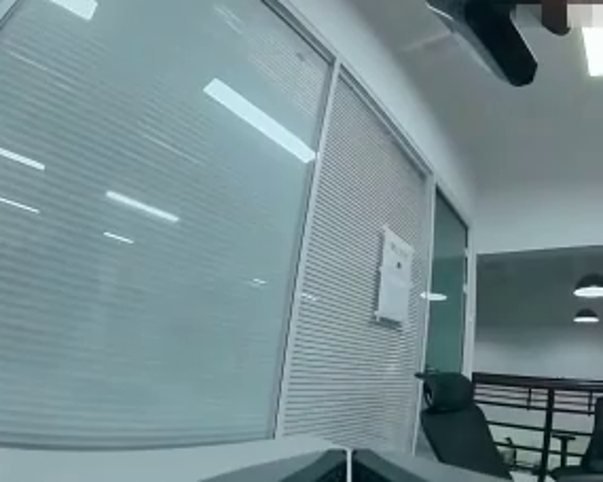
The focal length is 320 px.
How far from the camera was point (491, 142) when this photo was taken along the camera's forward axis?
10.676 feet

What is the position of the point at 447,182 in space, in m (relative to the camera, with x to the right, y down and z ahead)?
(1.192, -0.517, 2.503)

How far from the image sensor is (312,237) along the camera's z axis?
1261 millimetres

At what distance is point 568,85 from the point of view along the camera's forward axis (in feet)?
7.78

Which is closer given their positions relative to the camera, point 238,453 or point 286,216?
point 238,453

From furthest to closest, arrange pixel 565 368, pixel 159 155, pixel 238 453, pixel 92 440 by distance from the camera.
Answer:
1. pixel 565 368
2. pixel 159 155
3. pixel 238 453
4. pixel 92 440

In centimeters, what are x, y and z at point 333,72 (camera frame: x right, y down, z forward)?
(13.3, -81.2, 149.0)

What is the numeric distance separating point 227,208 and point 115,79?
1.591 feet

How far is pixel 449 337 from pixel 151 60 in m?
2.47

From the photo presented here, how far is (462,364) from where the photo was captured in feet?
8.00

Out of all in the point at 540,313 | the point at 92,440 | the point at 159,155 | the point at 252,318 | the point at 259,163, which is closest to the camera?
the point at 92,440

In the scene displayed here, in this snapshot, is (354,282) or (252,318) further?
(354,282)

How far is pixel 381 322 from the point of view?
5.066 feet

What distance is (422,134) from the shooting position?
2.23m

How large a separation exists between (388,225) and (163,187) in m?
1.19

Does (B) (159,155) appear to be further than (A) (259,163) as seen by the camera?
No

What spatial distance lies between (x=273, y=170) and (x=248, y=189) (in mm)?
144

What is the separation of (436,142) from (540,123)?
1.66m

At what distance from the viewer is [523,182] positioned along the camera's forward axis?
2866 mm

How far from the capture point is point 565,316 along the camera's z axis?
15.380 ft

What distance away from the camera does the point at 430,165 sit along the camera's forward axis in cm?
217.5

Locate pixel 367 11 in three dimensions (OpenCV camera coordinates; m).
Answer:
(0.374, -1.517, 1.903)

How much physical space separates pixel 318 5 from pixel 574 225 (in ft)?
9.29
